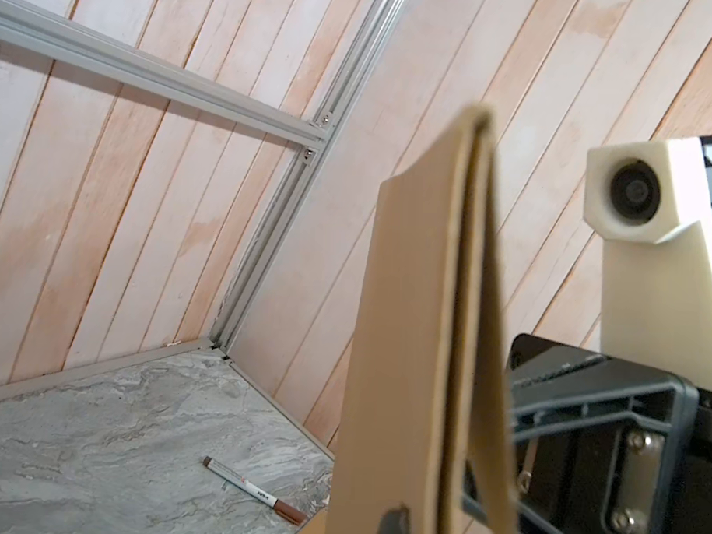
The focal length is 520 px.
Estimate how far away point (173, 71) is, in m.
0.573
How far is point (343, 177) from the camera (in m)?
0.866
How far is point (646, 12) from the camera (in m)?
0.737
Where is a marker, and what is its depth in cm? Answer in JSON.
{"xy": [287, 509], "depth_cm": 63.2}
